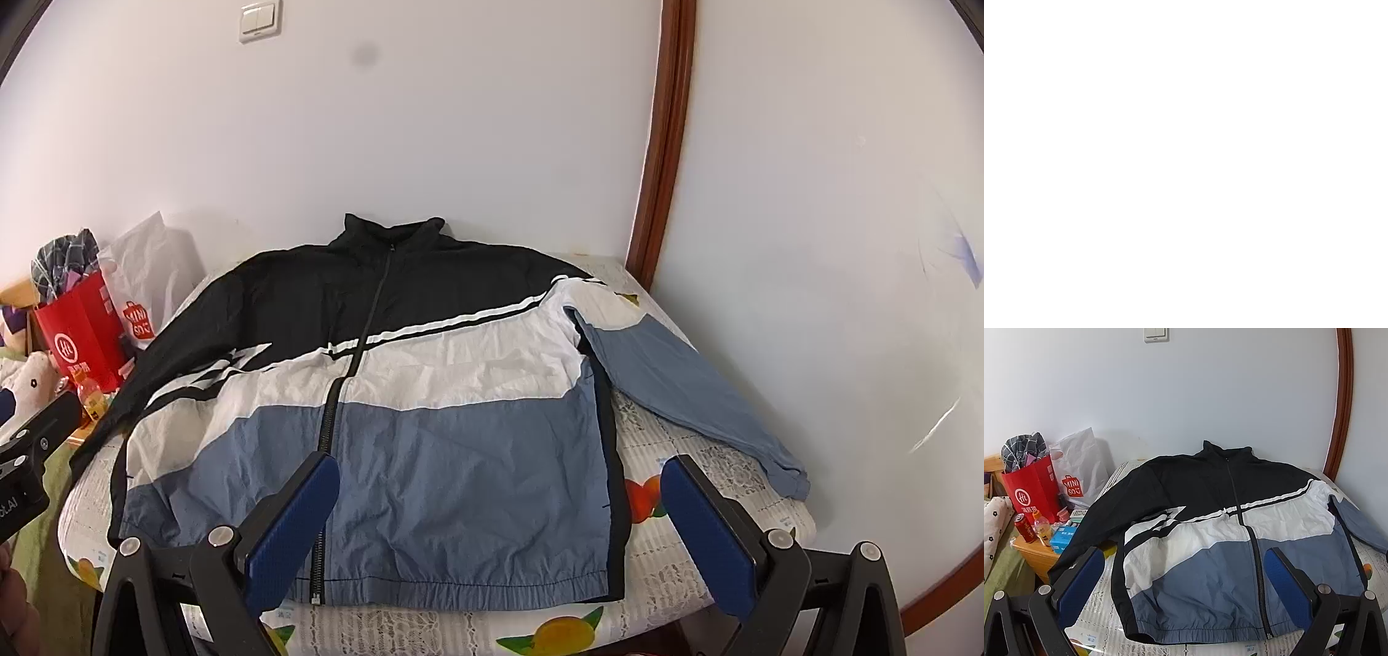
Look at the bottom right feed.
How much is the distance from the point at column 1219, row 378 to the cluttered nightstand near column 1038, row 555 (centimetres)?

approx. 91.1 cm

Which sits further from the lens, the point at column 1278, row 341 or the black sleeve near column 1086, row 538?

the point at column 1278, row 341

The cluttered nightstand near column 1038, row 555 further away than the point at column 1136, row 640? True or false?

true

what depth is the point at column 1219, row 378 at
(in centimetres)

approx. 57.0 cm

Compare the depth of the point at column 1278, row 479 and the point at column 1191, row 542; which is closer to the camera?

the point at column 1191, row 542

